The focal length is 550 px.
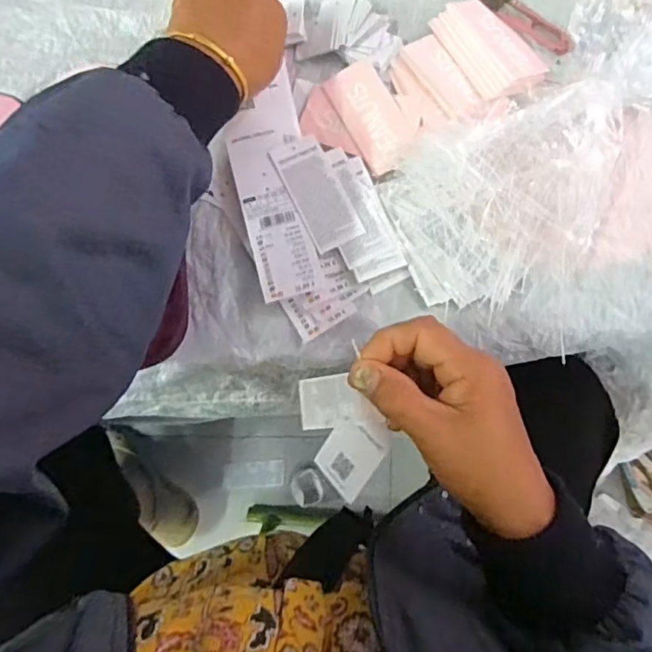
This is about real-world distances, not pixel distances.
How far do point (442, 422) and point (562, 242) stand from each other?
0.168m

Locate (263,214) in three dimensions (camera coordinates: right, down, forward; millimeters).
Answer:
(-46, -86, 416)

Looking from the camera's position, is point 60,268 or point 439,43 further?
point 439,43

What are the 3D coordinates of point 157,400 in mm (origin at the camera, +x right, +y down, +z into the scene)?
(-138, 58, 498)

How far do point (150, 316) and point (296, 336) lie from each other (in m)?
0.134

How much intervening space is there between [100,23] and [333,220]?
0.286 m

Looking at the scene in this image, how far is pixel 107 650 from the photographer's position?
0.253 metres

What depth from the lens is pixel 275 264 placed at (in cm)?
40.5

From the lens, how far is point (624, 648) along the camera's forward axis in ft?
0.946

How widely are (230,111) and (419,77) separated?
0.166 meters

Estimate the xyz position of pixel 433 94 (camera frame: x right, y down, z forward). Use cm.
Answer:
(8.7, -19.0, 42.2)

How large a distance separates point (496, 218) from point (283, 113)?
197mm

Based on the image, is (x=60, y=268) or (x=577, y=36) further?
(x=577, y=36)

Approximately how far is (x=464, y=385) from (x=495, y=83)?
261mm

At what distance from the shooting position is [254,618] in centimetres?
29.1

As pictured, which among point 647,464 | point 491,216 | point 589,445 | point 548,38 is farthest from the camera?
point 647,464

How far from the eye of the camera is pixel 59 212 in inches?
10.27

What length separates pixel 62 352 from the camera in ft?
0.854

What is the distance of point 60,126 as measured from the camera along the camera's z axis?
270 mm

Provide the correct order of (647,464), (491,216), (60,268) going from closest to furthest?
(60,268)
(491,216)
(647,464)

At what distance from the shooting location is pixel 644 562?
0.327 metres

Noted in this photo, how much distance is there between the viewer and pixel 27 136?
0.867ft

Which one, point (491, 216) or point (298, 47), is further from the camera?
point (298, 47)
